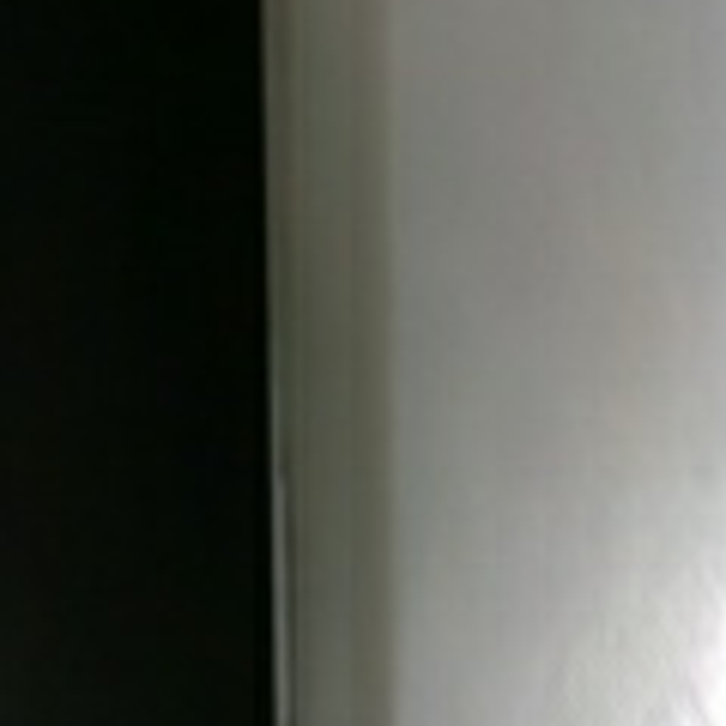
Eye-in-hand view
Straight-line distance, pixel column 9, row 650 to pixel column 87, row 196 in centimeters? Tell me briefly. Pixel column 9, row 650 and pixel column 87, row 196 sit about 3.1 centimetres from each other.
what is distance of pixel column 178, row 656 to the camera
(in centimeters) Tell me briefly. From where the picture was taken, pixel column 178, row 656 is about 10.6 centimetres away.
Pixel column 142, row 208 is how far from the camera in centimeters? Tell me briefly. Pixel column 142, row 208 is at a depth of 9.7 centimetres.
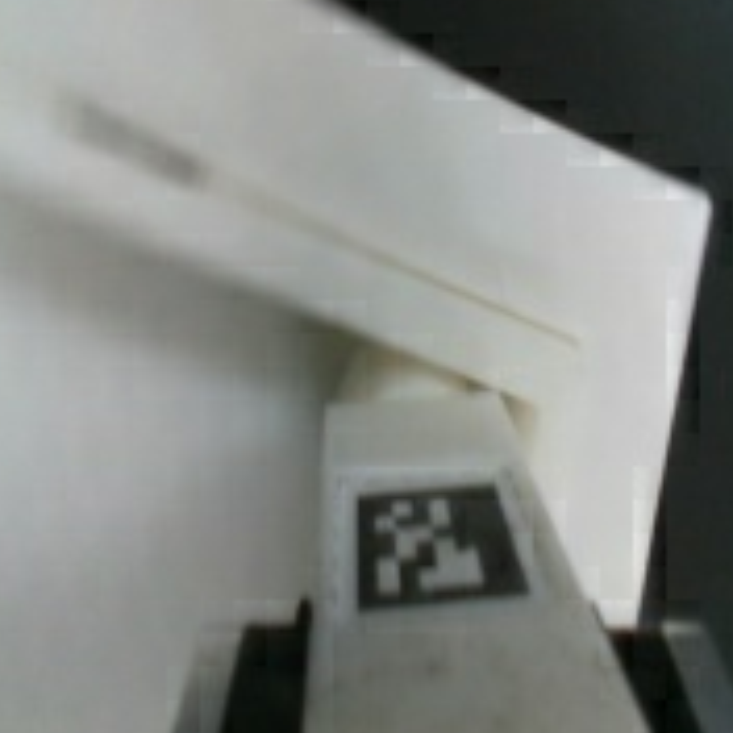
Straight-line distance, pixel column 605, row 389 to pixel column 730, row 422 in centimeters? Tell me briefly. Pixel column 605, row 389 and pixel column 730, row 422 sit about 5.4 centimetres from each other.
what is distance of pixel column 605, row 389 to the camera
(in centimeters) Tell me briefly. From where the picture was taken, pixel column 605, row 389 is about 11.9 centimetres away.
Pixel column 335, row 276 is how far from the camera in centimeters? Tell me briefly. Pixel column 335, row 276 is at a depth of 11.5 centimetres.
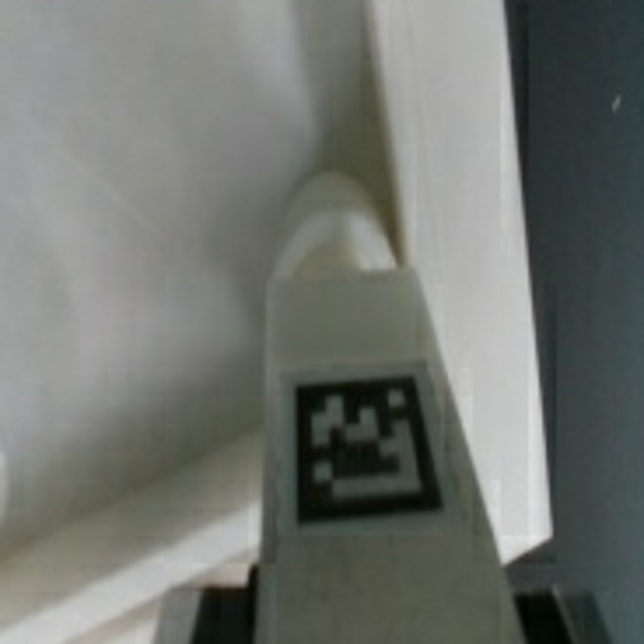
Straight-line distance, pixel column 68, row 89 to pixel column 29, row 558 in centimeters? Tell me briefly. Pixel column 68, row 89 and pixel column 29, row 558 sit about 7.5 centimetres from each other.
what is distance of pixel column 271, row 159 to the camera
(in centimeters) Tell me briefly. From where the picture was taken, pixel column 271, row 159 is about 14.8 centimetres away.
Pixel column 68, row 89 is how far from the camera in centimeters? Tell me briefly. Pixel column 68, row 89 is at a depth of 14.3 centimetres.
